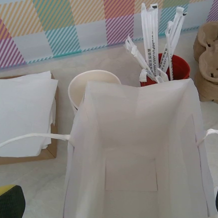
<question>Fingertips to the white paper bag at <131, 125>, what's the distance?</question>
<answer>about 7.6in</answer>
